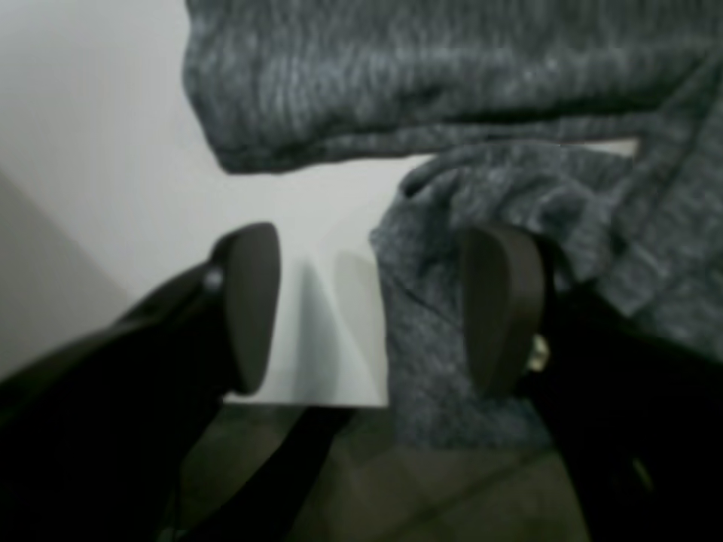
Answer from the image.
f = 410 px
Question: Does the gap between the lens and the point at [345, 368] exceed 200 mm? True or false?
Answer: False.

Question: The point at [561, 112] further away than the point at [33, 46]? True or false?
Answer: False.

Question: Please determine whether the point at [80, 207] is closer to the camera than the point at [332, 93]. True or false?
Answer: False.

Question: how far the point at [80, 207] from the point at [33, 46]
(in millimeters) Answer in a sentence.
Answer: A string stretched from the point at [80, 207] to the point at [33, 46] would measure 55 mm.

